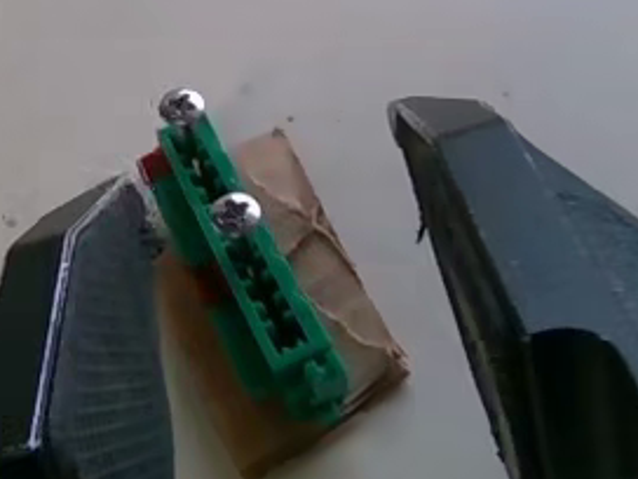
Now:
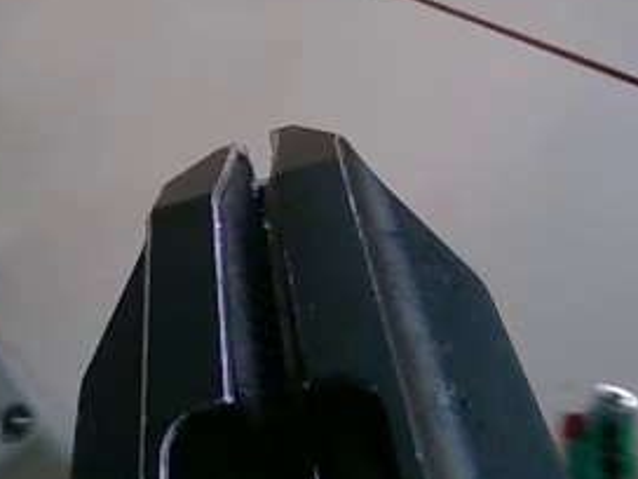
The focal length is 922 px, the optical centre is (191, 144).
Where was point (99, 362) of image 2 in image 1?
on the gripper
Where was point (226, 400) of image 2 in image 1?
on the gripper
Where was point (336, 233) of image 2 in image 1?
on the gripper
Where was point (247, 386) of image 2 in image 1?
on the gripper
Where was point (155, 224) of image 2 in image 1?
on the gripper
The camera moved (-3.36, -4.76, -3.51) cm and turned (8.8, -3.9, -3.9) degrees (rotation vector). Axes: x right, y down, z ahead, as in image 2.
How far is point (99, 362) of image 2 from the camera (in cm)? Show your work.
Same point in image 1: it moves with the camera, so can't triangulate
Estimated depth ≈ 7.2 cm
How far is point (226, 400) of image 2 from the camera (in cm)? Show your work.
Same point in image 1: it moves with the camera, so can't triangulate
Estimated depth ≈ 6.4 cm
